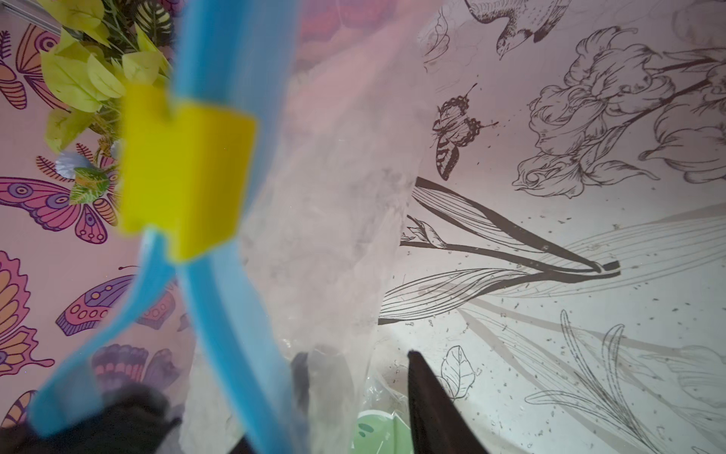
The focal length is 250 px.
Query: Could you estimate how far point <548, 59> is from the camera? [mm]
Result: 223 mm
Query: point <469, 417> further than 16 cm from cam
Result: Yes
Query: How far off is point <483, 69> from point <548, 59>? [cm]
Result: 5.4 cm
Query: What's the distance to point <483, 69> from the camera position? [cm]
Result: 25.6 cm
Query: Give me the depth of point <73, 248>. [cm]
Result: 47.0 cm
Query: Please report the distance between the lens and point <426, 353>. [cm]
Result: 25.0 cm
